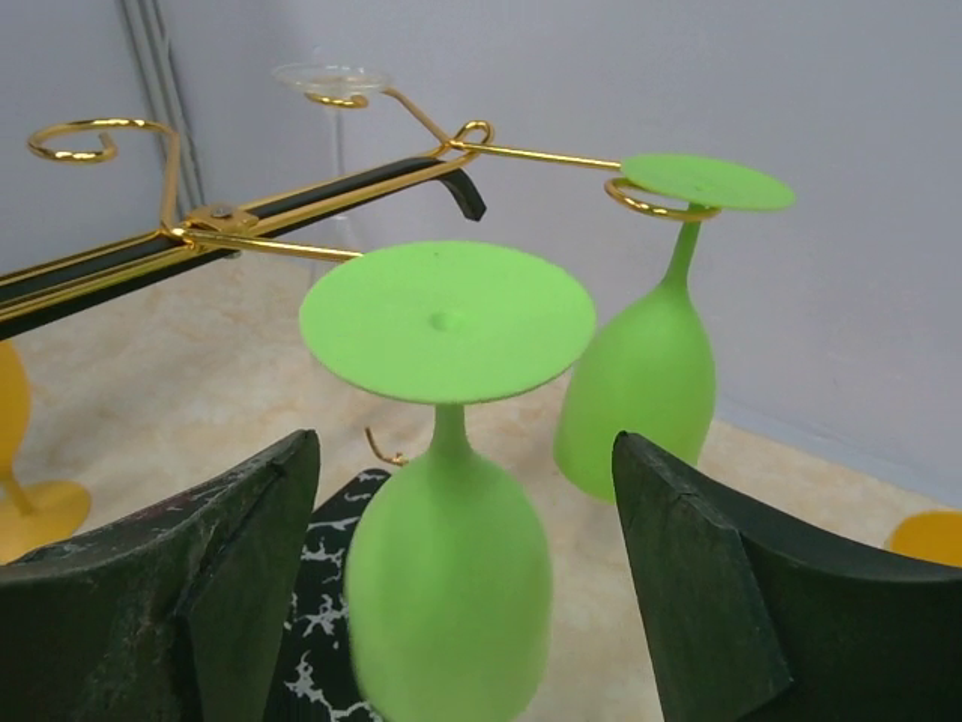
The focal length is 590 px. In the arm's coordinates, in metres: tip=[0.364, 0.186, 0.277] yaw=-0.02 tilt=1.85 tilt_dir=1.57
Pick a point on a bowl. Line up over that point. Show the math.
Bowl: pixel (444, 603)
Where the gripper would land: (466, 445)
Gap right in the picture ≈ -0.004 m
Gap up in the picture ≈ -0.005 m
Picture right, in the arm's axes = (cos(yaw), sin(yaw)) = (cos(-0.02), sin(-0.02)) = (1.000, -0.020)
Picture up, in the arm's axes = (-sin(yaw), cos(yaw)) = (0.020, 1.000)
Move = gap right × picture right + gap up × picture up = -0.004 × (1.000, -0.020) + (-0.005) × (0.020, 1.000) = (-0.004, -0.005) m
Goal = tip + move = (0.364, 0.186) + (-0.004, -0.005) = (0.360, 0.181) m
Length of the move = √((-0.004)² + (-0.005)²) = 0.006 m
Lined up already (within 0.02 m)? 0.006 < 0.02, so yes
